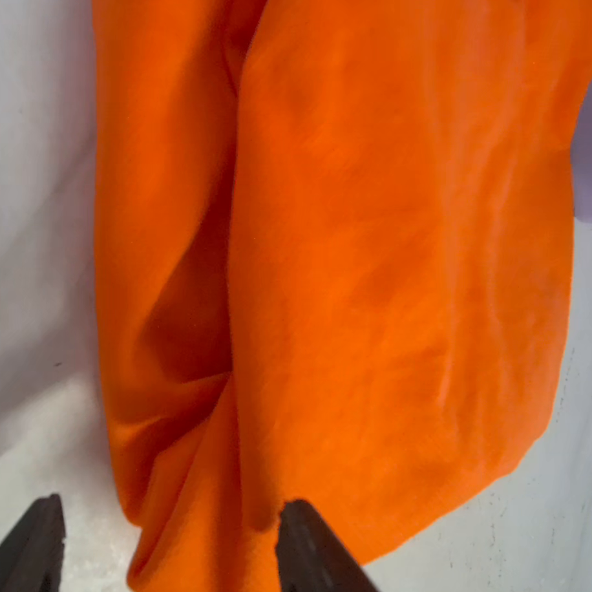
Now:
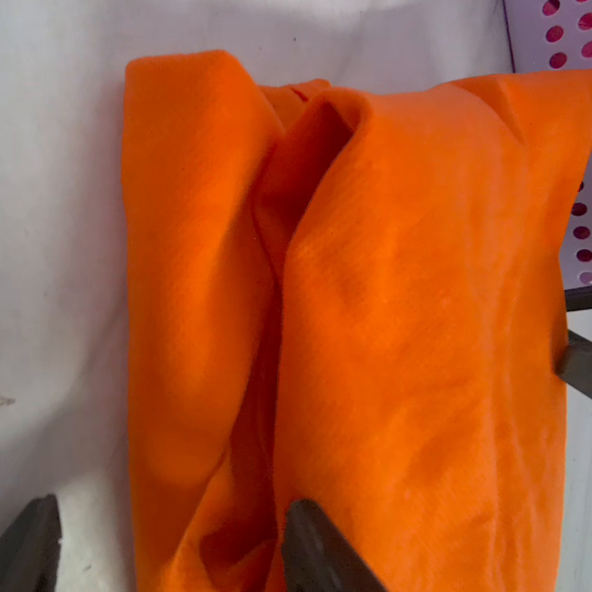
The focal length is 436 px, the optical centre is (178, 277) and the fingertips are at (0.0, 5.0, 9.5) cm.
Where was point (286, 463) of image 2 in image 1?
[231, 269]
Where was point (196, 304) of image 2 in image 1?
[154, 112]
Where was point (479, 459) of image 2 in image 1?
[430, 288]
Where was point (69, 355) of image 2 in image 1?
[43, 172]
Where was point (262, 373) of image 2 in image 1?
[223, 195]
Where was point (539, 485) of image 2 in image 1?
[518, 359]
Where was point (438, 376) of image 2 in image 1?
[390, 201]
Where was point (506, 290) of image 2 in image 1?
[494, 164]
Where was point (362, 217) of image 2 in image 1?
[309, 20]
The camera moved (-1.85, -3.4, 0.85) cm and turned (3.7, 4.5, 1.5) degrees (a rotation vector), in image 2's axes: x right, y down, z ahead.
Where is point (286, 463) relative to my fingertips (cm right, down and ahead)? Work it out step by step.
In image 1: (231, 269)
Lens distortion: small
Without the rotation = (231, 269) rotated by (-3.7, -4.5, -1.5) degrees = (197, 296)
Disparity in y = 296 - 463 = -167 px
Pixels from centre = 296 - 277 = 19 px
Depth = (focal length * move down - pixels from centre * move ahead) / disparity = (436 * (-3.4) - 19 * 0.85) / (-167) = (-1482.4 - 16.15) / (-167) = -1498.55 / (-167) = 9.0 cm
Right of the camera ≈ 2.2 cm
Down from the camera ≈ 3.6 cm
Offset = (right, down, depth) - fingertips = (2.2, 3.6, 9.0) - (0.0, 5.0, 9.5) = (2.2, -1.4, -0.5) cm
Would the fingertips close on that exact spot? maybe
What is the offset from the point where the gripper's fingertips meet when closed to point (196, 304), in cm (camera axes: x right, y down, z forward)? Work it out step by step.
In image 1: (154, 112)
Lens distortion: small
Without the rotation = (154, 112) rotated by (-3.7, -4.5, -1.5) degrees = (116, 143)
Disparity in y = 143 - 304 = -161 px
Pixels from centre = 143 - 277 = -134 px
Depth = (focal length * move down - pixels from centre * move ahead) / disparity = (436 * (-3.4) - (-134) * 0.85) / (-161) = (-1482.4 - (-113.9)) / (-161) = -1368.5 / (-161) = 8.5 cm
Right of the camera = (x - centre x) * depth / focal length = (196 - 178) * 8.5 / 436 = 0.4 cm
Down from the camera = (y - centre y) * depth / focal length = (304 - 277) * 8.5 / 436 = 0.5 cm
Offset = (right, down, depth) - fingertips = (0.4, 0.5, 8.5) - (0.0, 5.0, 9.5) = (0.4, -4.5, -1.0) cm
Would the fingertips close on that exact spot? no
